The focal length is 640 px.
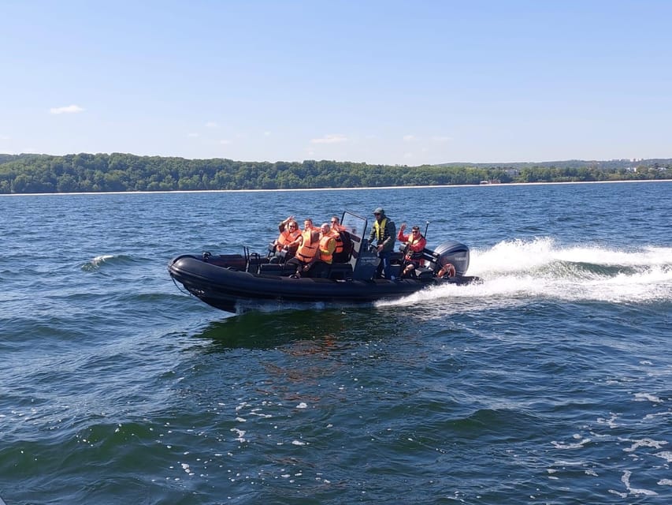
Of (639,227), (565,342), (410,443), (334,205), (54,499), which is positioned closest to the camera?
(54,499)

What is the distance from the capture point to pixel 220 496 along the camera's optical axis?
6016 millimetres

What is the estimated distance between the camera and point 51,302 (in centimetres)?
1417

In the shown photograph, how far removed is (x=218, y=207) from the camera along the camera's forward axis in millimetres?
62969

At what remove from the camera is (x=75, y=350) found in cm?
1062

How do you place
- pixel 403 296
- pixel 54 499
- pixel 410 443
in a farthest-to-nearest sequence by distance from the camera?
pixel 403 296 → pixel 410 443 → pixel 54 499

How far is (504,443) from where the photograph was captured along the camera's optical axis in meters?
7.01

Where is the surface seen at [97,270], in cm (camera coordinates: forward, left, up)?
(1897, 707, -53)

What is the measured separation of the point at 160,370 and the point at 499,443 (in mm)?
5128

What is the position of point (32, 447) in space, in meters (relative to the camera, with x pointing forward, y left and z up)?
(6.97, 3.30, -2.12)

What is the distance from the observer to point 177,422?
7.65m

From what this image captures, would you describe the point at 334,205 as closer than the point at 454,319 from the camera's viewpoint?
No

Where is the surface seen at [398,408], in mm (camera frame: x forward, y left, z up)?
(8031, -780, -1951)

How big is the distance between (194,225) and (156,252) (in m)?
14.8

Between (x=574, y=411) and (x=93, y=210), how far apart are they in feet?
190

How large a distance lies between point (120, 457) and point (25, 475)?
918mm

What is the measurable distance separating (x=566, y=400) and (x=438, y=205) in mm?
48835

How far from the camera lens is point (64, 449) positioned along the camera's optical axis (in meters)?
6.95

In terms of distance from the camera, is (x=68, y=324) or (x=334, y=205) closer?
(x=68, y=324)

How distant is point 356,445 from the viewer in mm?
7043

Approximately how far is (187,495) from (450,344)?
5768 mm

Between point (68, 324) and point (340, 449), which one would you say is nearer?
point (340, 449)

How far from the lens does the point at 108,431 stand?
734cm
